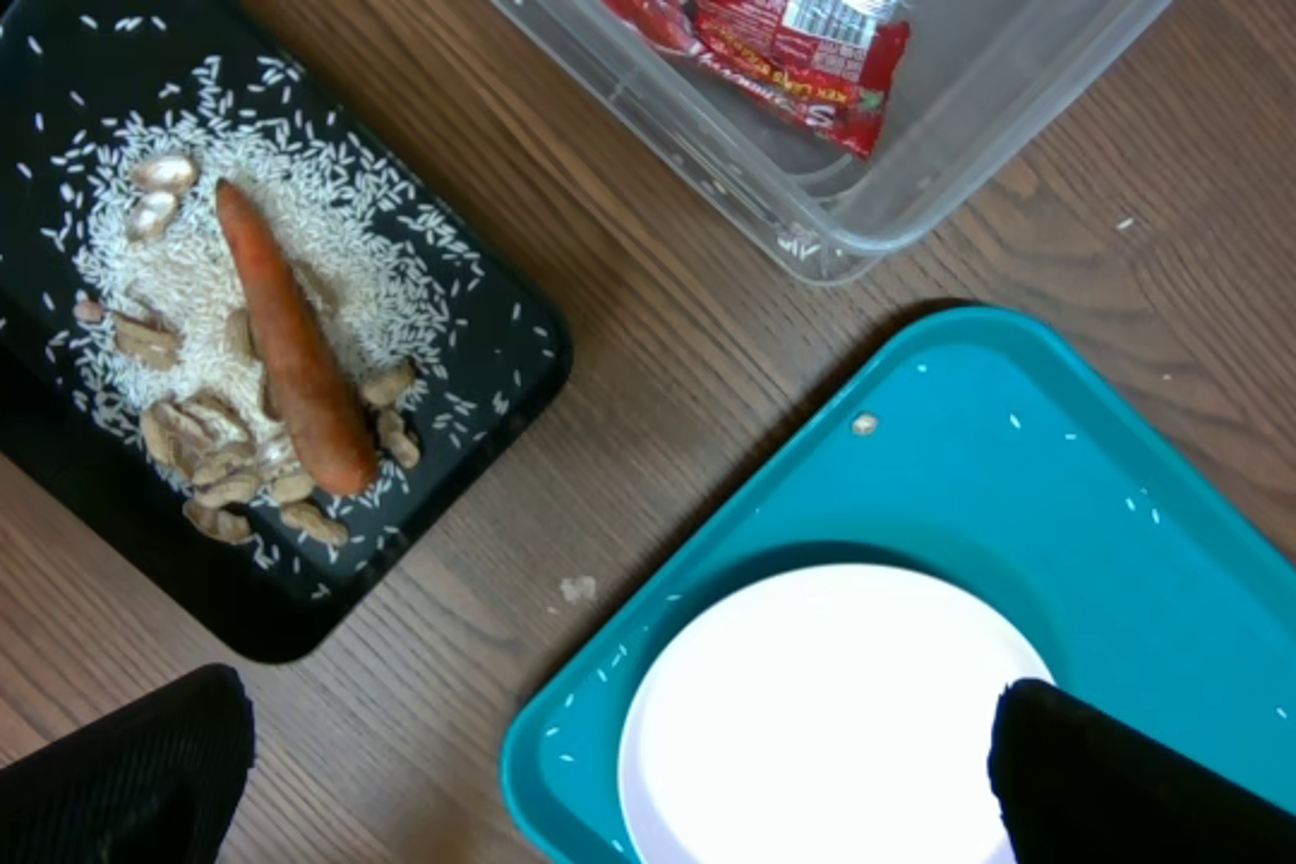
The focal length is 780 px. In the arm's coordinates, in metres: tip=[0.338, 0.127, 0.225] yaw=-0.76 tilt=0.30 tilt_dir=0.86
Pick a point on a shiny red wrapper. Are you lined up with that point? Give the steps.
Shiny red wrapper: pixel (778, 44)
Where the gripper would land: (632, 430)
Gap right in the picture ≈ 0.050 m
Gap up in the picture ≈ 0.142 m
Picture right, in the arm's axes = (cos(yaw), sin(yaw)) = (cos(-0.76), sin(-0.76)) = (0.725, -0.689)
Picture up, in the arm's axes = (-sin(yaw), cos(yaw)) = (0.689, 0.725)
Move = gap right × picture right + gap up × picture up = 0.050 × (0.725, -0.689) + 0.142 × (0.689, 0.725) = (0.134, 0.068) m
New position = tip + move = (0.338, 0.127) + (0.134, 0.068) = (0.472, 0.195) m
Distance to move = √(0.134² + 0.068²) = 0.150 m
Lined up (within 0.02 m)? 0.150 ≥ 0.02, so no
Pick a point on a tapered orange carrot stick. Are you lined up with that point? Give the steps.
Tapered orange carrot stick: pixel (296, 337)
Where the gripper would land: (632, 430)
Gap right in the picture ≈ -0.131 m
Gap up in the picture ≈ 0.037 m
Picture right, in the arm's axes = (cos(yaw), sin(yaw)) = (cos(-0.76), sin(-0.76)) = (0.725, -0.689)
Picture up, in the arm's axes = (-sin(yaw), cos(yaw)) = (0.689, 0.725)
Move = gap right × picture right + gap up × picture up = -0.131 × (0.725, -0.689) + 0.037 × (0.689, 0.725) = (-0.069, 0.117) m
New position = tip + move = (0.338, 0.127) + (-0.069, 0.117) = (0.269, 0.244) m
Distance to move = √((-0.069)² + 0.117²) = 0.136 m
Lined up (within 0.02 m)? 0.136 ≥ 0.02, so no
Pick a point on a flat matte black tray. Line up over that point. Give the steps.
Flat matte black tray: pixel (483, 382)
Where the gripper would land: (632, 430)
Gap right in the picture ≈ -0.061 m
Gap up in the picture ≈ 0.019 m
Picture right, in the arm's axes = (cos(yaw), sin(yaw)) = (cos(-0.76), sin(-0.76)) = (0.725, -0.689)
Picture up, in the arm's axes = (-sin(yaw), cos(yaw)) = (0.689, 0.725)
Move = gap right × picture right + gap up × picture up = -0.061 × (0.725, -0.689) + 0.019 × (0.689, 0.725) = (-0.031, 0.056) m
New position = tip + move = (0.338, 0.127) + (-0.031, 0.056) = (0.307, 0.183) m
Distance to move = √((-0.031)² + 0.056²) = 0.064 m
Lined up before the move (within 0.02 m)? 0.064 ≥ 0.02, so no
